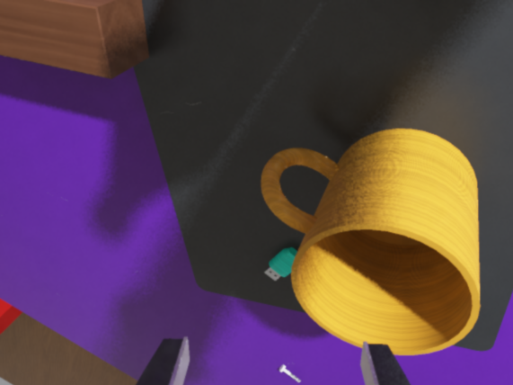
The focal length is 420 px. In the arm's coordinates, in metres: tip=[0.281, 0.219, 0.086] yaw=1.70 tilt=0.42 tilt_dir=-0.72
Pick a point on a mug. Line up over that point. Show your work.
Mug: pixel (386, 265)
Spot straight below the gripper: (382, 87)
Gap right in the image ≈ 0.026 m
Gap up in the image ≈ -0.106 m
Image right, in the arm's axes = (cos(yaw), sin(yaw)) = (cos(1.70), sin(1.70)) = (-0.129, 0.992)
Image up, in the arm's axes = (-sin(yaw), cos(yaw)) = (-0.992, -0.129)
Move = gap right · image right + gap up · image up = 0.026 · (-0.129, 0.992) + (-0.106) · (-0.992, -0.129) = (0.102, 0.039) m
Target = tip + move = (0.281, 0.219) + (0.102, 0.039) = (0.383, 0.258) m
Length of the move = √(0.102² + 0.039²) = 0.109 m
Lined up to begin with (within 0.02 m)? 0.109 ≥ 0.02, so no
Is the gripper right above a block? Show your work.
Block: pixel (66, 33)
Spot straight below the gripper: (382, 87)
Gap right in the image ≈ -0.173 m
Gap up in the image ≈ 0.022 m
Image right, in the arm's axes = (cos(yaw), sin(yaw)) = (cos(1.70), sin(1.70)) = (-0.129, 0.992)
Image up, in the arm's axes = (-sin(yaw), cos(yaw)) = (-0.992, -0.129)
Move = gap right · image right + gap up · image up = -0.173 · (-0.129, 0.992) + 0.022 · (-0.992, -0.129) = (0.000, -0.174) m
Target = tip + move = (0.281, 0.219) + (0.000, -0.174) = (0.281, 0.045) m
Length of the move = √(0.000² + (-0.174)²) = 0.174 m
Lined up (within 0.02 m)? 0.174 ≥ 0.02, so no
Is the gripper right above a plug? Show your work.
Plug: pixel (281, 264)
Spot straight below the gripper: (382, 87)
Gap right in the image ≈ -0.052 m
Gap up in the image ≈ -0.150 m
Image right, in the arm's axes = (cos(yaw), sin(yaw)) = (cos(1.70), sin(1.70)) = (-0.129, 0.992)
Image up, in the arm's axes = (-sin(yaw), cos(yaw)) = (-0.992, -0.129)
Move = gap right · image right + gap up · image up = -0.052 · (-0.129, 0.992) + (-0.150) · (-0.992, -0.129) = (0.156, -0.032) m
Target = tip + move = (0.281, 0.219) + (0.156, -0.032) = (0.437, 0.187) m
Length of the move = √(0.156² + (-0.032)²) = 0.159 m
Lined up (within 0.02 m)? 0.159 ≥ 0.02, so no
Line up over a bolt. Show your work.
Bolt: pixel (289, 373)
Spot straight below the gripper: (382, 87)
Gap right in the image ≈ -0.041 m
Gap up in the image ≈ -0.315 m
Image right, in the arm's axes = (cos(yaw), sin(yaw)) = (cos(1.70), sin(1.70)) = (-0.129, 0.992)
Image up, in the arm's axes = (-sin(yaw), cos(yaw)) = (-0.992, -0.129)
Move = gap right · image right + gap up · image up = -0.041 · (-0.129, 0.992) + (-0.315) · (-0.992, -0.129) = (0.318, 0.000) m
Target = tip + move = (0.281, 0.219) + (0.318, 0.000) = (0.599, 0.219) m
Length of the move = √(0.318² + 0.000²) = 0.318 m
Lined up to begin with (within 0.02 m)? 0.318 ≥ 0.02, so no
